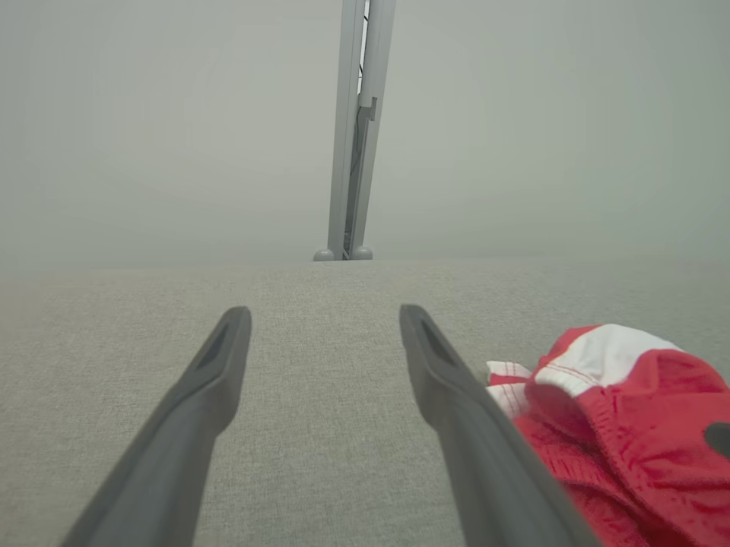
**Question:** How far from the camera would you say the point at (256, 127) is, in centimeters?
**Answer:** Roughly 56.9 centimeters.

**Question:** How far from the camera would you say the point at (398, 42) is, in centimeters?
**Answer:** Roughly 56.6 centimeters.

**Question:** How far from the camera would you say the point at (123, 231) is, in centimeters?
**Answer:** Roughly 60.1 centimeters.

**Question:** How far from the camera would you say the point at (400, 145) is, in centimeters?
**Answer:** Roughly 64.6 centimeters.

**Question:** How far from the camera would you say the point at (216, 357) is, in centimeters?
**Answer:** Roughly 8.1 centimeters.

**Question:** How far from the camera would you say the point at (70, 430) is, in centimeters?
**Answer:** Roughly 18.8 centimeters.

